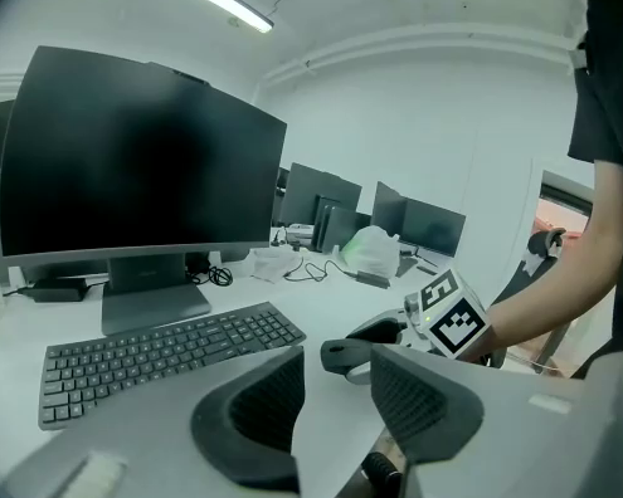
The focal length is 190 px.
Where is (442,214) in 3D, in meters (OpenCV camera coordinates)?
(1.030, -0.285, 1.280)

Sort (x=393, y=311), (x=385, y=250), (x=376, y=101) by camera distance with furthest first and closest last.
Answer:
(x=376, y=101) > (x=385, y=250) > (x=393, y=311)

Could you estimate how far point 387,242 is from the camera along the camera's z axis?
0.793 meters

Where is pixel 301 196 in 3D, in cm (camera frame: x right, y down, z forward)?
(-5.8, -28.7, 102.9)

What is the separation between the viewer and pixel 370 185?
183.7 cm

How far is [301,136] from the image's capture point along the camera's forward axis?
247.2 cm

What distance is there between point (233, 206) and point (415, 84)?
2.281 meters

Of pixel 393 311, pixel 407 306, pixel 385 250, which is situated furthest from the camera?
pixel 385 250

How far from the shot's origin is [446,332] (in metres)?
0.164

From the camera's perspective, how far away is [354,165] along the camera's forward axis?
1.951 meters

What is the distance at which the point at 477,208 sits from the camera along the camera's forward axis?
118.3 cm

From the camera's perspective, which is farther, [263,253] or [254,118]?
[263,253]

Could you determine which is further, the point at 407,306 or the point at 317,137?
the point at 317,137

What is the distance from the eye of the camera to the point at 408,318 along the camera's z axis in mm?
237

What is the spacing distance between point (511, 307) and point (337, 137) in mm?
2396

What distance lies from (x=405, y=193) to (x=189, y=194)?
1736 millimetres

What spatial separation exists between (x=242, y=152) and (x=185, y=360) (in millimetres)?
391

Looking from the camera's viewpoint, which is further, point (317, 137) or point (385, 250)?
point (317, 137)

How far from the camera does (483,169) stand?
1122 millimetres

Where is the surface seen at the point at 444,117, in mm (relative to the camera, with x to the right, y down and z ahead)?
(1189, -1249, 1292)

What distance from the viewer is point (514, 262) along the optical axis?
0.989 meters

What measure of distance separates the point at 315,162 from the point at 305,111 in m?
0.921

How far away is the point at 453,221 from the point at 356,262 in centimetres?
108.8
